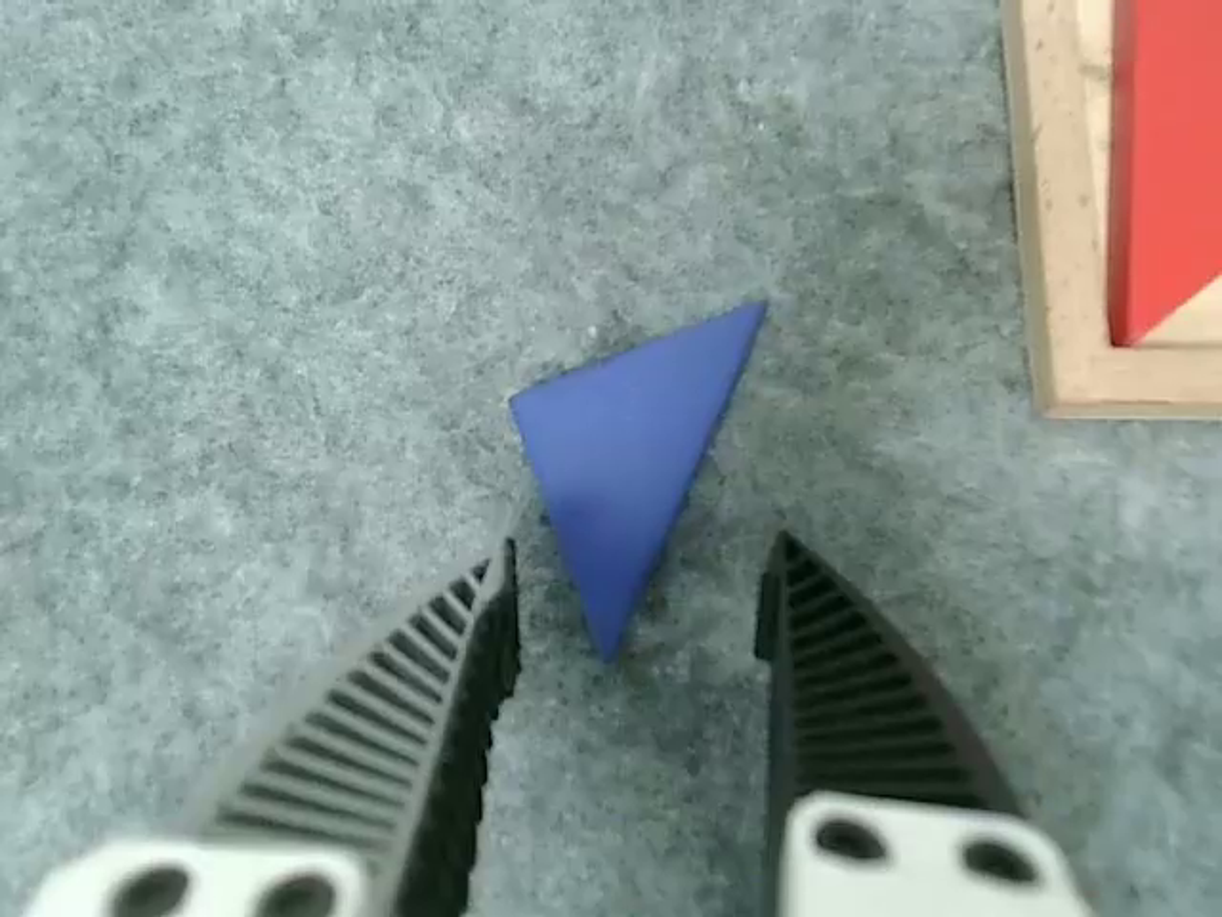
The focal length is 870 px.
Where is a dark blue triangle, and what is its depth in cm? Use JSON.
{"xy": [631, 461], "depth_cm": 12.6}
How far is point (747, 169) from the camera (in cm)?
13.7
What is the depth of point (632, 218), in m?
0.137
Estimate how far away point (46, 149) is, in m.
0.140
